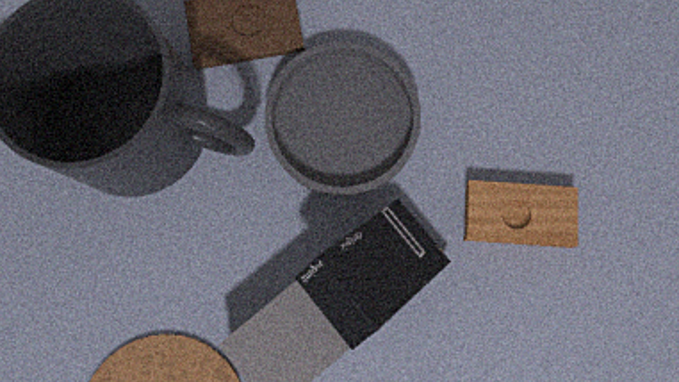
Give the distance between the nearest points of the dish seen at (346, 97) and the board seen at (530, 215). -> ~0.03 m
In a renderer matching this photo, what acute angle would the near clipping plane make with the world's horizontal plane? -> ~8°
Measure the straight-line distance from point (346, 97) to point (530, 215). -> ~0.12 m
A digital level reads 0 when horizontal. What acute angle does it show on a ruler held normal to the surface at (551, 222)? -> ~90°
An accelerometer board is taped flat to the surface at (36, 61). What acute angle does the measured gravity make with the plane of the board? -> ~0°
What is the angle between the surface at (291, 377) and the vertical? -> ~90°
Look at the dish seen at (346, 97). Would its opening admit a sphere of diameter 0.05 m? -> yes
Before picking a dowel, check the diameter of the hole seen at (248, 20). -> ~0.02 m
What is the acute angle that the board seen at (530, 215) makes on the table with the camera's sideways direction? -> ~4°
